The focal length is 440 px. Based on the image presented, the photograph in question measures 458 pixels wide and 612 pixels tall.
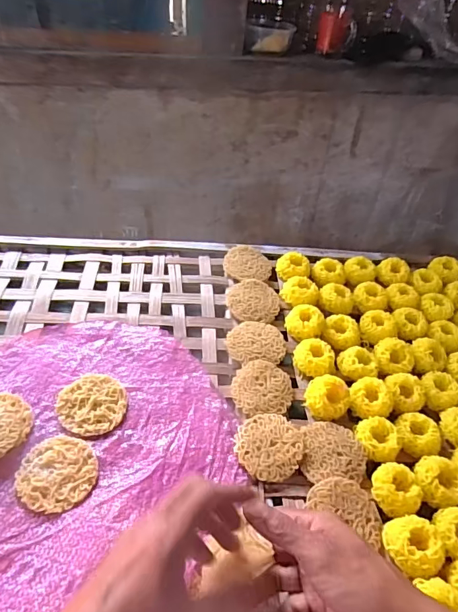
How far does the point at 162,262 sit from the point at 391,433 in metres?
0.391

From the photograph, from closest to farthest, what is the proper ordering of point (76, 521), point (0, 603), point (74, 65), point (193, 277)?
point (0, 603) → point (76, 521) → point (193, 277) → point (74, 65)

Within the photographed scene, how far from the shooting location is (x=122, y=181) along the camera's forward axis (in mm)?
1010

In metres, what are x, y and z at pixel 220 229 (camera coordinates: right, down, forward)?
(-0.021, -0.193, 1.118)

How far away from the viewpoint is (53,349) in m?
0.536

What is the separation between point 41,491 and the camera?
0.420 metres

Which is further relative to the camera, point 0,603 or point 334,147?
point 334,147

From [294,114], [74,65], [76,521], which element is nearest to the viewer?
[76,521]

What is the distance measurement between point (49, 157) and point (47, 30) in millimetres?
236

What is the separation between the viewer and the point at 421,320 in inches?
24.42

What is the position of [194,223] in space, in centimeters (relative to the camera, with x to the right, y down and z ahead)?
(-8.6, -20.4, 109.5)

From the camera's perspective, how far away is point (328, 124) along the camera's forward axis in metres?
1.022

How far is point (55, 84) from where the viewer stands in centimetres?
85.0

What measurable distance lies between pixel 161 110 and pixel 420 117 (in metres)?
0.615

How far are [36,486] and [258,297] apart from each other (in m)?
0.349

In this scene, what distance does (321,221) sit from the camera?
1.191 metres

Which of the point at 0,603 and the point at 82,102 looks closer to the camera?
the point at 0,603

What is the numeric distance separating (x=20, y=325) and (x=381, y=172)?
939 mm

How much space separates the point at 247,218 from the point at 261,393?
2.284ft

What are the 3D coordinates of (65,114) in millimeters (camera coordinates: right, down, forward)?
(-328, -383, 886)

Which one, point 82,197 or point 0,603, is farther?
point 82,197

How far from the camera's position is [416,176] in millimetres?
1165

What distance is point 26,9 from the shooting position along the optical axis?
78.3cm
